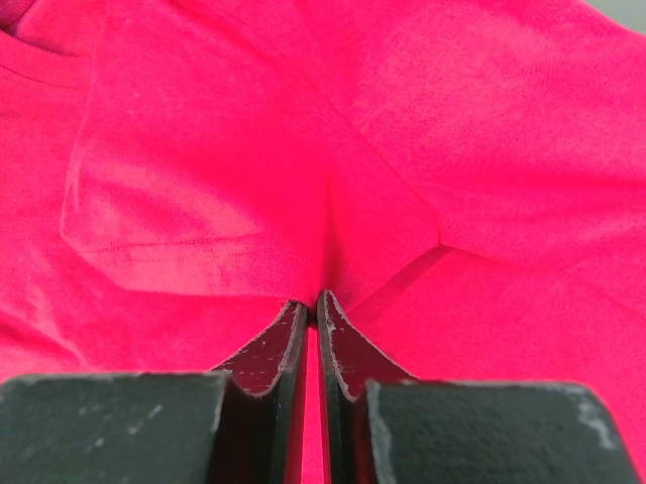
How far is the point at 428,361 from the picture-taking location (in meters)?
0.18

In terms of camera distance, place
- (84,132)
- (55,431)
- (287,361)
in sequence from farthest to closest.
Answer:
(84,132), (287,361), (55,431)

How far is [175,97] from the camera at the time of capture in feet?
0.62

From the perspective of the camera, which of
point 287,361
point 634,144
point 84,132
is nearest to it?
point 287,361

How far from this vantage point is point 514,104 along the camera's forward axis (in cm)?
17.1

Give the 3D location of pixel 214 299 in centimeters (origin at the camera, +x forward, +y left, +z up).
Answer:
(18.6, 5.1, -2.6)

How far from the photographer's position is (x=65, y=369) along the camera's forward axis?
19.4 centimetres

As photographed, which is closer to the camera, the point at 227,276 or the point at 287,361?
the point at 287,361

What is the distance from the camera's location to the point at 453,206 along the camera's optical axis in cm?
17.2

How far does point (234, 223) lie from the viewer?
6.63 inches

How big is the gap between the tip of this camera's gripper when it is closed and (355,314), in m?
0.04

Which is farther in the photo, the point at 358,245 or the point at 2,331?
the point at 2,331

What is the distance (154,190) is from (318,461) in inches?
5.72

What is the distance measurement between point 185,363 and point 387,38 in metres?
0.18

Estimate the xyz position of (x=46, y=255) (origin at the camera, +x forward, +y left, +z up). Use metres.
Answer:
(0.195, 0.138, -0.005)

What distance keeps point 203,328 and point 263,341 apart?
0.10m

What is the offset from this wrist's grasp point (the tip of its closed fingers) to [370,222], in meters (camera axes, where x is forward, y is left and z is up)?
(0.025, -0.025, 0.030)

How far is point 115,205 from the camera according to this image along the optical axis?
176 mm

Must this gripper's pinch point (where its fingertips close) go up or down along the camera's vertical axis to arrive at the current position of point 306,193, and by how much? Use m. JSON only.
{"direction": "up", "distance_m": 0.043}

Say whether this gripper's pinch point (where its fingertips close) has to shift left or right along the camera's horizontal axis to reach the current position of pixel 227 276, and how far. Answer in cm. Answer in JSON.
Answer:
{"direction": "left", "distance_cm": 3.6}

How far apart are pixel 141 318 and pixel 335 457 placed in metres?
0.16

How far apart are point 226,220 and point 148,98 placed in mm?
77

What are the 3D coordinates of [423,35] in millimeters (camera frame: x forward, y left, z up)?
(178, -46, 95)

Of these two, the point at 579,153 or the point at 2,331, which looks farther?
the point at 2,331

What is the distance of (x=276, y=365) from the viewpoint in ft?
0.26

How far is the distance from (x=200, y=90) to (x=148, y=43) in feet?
0.12

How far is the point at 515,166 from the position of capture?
0.555 feet
